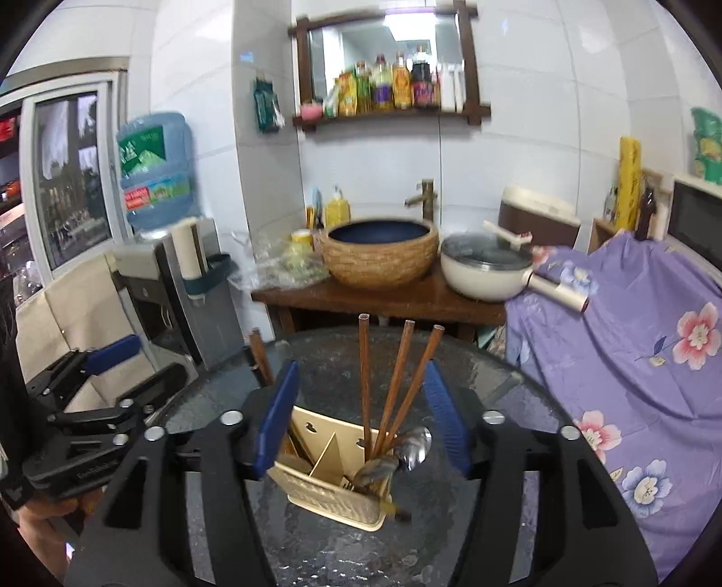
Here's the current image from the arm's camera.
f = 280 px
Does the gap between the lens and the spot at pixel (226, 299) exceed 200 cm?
no

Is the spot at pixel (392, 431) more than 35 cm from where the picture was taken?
no

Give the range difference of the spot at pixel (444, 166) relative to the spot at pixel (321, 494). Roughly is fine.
75 cm

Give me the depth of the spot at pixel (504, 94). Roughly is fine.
75 cm

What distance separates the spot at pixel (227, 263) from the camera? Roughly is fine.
86 cm

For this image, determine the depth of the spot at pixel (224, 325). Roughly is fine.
99 cm

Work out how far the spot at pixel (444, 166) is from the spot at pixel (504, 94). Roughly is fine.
41 cm

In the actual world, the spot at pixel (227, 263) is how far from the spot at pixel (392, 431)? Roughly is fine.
82 cm

